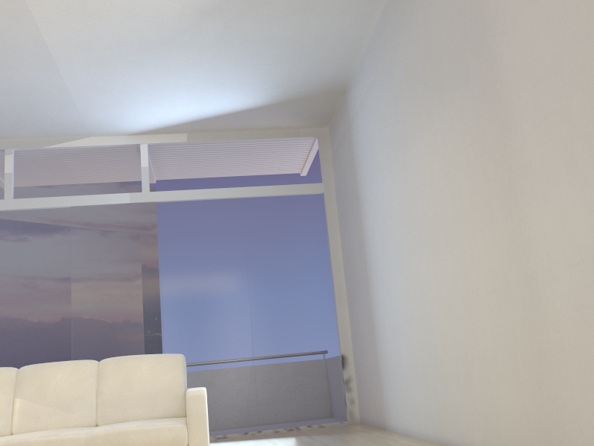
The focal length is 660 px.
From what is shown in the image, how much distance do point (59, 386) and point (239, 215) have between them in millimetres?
3517

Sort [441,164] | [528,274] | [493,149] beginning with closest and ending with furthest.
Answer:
1. [528,274]
2. [493,149]
3. [441,164]

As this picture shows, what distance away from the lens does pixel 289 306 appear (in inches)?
306

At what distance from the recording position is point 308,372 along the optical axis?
7.62m

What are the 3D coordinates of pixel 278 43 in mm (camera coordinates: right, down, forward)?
(-172, -1662, 6112)

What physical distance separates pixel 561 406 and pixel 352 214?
4294 millimetres

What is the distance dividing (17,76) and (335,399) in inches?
188

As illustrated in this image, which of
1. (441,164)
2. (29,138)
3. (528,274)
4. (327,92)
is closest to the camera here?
(528,274)

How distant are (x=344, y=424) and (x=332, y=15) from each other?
14.6ft

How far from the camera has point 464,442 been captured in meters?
4.40

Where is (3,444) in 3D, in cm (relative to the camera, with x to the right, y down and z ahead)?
(-183, 138, 416)

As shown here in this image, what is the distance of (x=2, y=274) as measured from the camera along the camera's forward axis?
40.7 ft

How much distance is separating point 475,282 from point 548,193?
3.44 feet

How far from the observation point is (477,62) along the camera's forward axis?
3.83 m

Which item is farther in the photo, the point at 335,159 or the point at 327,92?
the point at 335,159

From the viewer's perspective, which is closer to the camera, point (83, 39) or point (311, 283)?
point (83, 39)

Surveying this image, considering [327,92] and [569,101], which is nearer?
[569,101]

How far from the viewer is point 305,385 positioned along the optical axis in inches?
298

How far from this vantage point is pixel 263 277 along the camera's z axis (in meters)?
7.81

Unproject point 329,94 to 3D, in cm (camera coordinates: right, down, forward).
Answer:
(36, -143, 733)

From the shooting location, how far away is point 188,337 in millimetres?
7545

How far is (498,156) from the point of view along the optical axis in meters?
3.64

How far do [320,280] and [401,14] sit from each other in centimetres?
362
